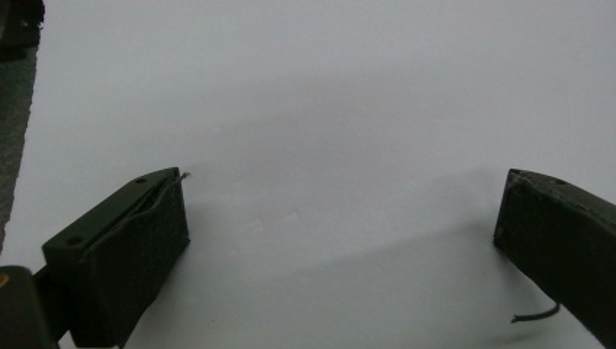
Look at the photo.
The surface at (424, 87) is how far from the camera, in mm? It's about 128 mm away.
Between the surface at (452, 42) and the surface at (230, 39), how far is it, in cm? 9.8 cm
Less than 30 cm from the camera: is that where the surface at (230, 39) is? Yes.
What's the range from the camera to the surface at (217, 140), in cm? 11.9 cm.
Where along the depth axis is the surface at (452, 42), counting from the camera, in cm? The depth is 13.8 cm.
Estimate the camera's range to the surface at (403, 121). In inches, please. Around 4.8 in.
